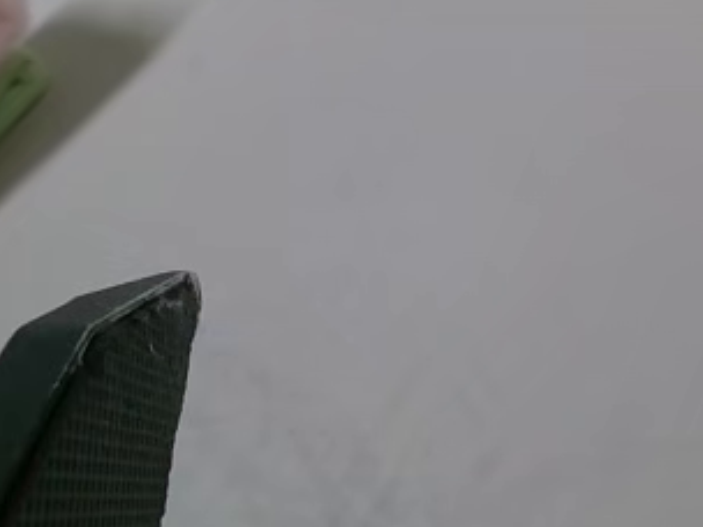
Query: Which object, point (95, 463) or point (359, 391), has more distance to the camera? Reply in plain English.
Result: When point (95, 463) and point (359, 391) are compared by camera distance, the farther is point (359, 391).
Query: Which object, point (102, 352) or point (521, 481), has more distance to the camera? Reply in plain English.
Result: When point (102, 352) and point (521, 481) are compared by camera distance, the farther is point (521, 481).
Query: Which object, point (1, 88) or point (359, 310), has more distance to the camera? Reply in plain English.
Result: When point (1, 88) and point (359, 310) are compared by camera distance, the farther is point (1, 88).
